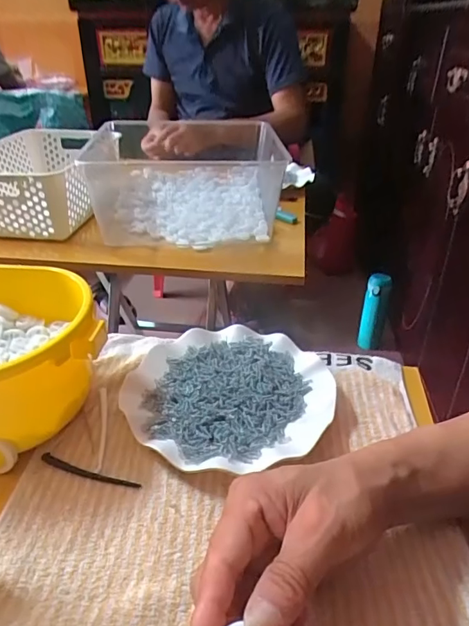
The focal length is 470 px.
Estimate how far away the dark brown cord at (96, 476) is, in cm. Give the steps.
Edges: (41, 455), (138, 488)
Physical span ≈ 8.0 cm
Apparent span = √((138 - 41)² + (488 - 455)²) = 102 px
Distance = focal length · physical span / apparent span = 470 · 8.0 / 102 = 36.9 cm
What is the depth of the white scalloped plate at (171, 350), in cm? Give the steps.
Edges: (118, 400), (336, 400)
Physical span ≈ 20.2 cm
Apparent span = 336 - 118 = 218 px
Distance = focal length · physical span / apparent span = 470 · 20.2 / 218 = 43.6 cm
